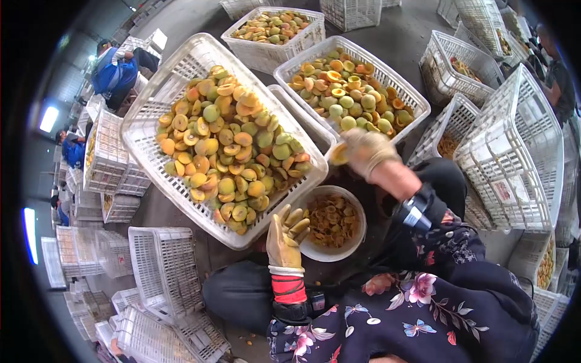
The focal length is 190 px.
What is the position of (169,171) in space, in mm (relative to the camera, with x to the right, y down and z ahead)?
(-394, -47, 419)

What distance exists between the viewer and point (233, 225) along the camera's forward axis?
512 mm

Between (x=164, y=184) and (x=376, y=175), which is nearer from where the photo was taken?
(x=376, y=175)

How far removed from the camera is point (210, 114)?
42.0 centimetres

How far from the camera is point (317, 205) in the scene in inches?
29.42

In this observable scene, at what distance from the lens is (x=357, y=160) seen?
33.3 centimetres

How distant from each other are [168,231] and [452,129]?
4.968ft

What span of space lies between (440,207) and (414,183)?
2.68 inches

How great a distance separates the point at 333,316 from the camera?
290 millimetres

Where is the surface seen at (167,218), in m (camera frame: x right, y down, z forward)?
(-0.935, 0.206, 0.959)

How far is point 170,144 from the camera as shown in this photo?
426 millimetres

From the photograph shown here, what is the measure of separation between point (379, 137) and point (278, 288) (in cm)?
35.7

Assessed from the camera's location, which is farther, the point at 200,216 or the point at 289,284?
the point at 200,216

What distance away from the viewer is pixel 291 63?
623 millimetres

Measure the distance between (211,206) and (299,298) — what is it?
0.355 m

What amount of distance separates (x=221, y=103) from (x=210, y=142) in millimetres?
115

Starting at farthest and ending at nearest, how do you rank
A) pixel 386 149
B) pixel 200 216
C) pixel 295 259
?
pixel 200 216 → pixel 295 259 → pixel 386 149

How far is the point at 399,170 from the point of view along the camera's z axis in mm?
296

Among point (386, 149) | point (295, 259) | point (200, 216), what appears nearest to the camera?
point (386, 149)

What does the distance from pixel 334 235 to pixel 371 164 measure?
1.521ft

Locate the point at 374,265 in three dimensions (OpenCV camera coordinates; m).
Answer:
(0.163, 0.191, 0.408)

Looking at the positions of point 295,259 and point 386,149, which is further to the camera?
point 295,259

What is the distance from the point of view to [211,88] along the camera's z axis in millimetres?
429
